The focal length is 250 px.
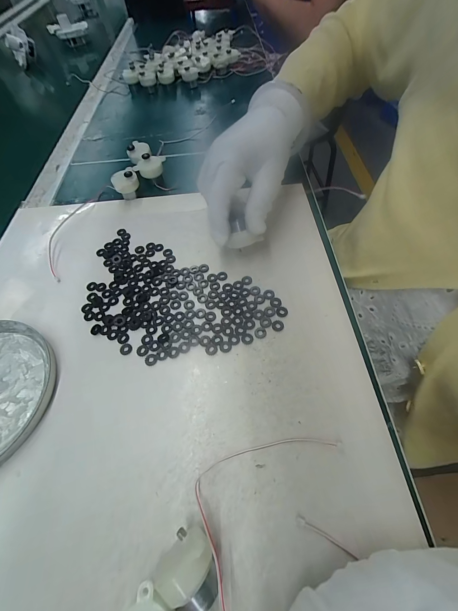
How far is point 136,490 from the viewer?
0.174 metres

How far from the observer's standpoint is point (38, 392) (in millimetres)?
211

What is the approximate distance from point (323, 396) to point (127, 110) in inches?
22.73

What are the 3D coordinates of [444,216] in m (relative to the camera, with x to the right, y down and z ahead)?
(0.154, -0.064, 0.179)

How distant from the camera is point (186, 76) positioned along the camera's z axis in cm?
48.1

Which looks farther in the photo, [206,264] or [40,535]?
[206,264]

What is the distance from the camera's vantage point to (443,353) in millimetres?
192

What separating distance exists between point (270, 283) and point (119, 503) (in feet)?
0.695

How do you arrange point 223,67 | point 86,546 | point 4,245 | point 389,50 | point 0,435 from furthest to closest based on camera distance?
point 223,67, point 4,245, point 389,50, point 0,435, point 86,546

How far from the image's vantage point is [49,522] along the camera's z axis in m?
0.166

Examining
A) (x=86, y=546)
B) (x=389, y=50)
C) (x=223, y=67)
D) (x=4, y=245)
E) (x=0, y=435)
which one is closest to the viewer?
(x=86, y=546)

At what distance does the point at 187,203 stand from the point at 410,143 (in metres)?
0.234

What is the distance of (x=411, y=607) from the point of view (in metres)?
0.115

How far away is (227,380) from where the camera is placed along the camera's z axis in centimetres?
20.9

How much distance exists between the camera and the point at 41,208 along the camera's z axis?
13.08 inches

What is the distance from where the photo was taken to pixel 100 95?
0.491 meters

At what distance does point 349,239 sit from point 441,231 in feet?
0.371

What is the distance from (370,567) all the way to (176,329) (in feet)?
0.648

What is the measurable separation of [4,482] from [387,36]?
503 mm

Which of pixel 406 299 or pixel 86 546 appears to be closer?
pixel 86 546

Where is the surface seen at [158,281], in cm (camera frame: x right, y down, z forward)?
(-7.3, -2.5, 26.3)

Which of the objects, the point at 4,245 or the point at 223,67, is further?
the point at 223,67

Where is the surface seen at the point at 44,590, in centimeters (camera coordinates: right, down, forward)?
(-11.2, 17.2, 15.2)
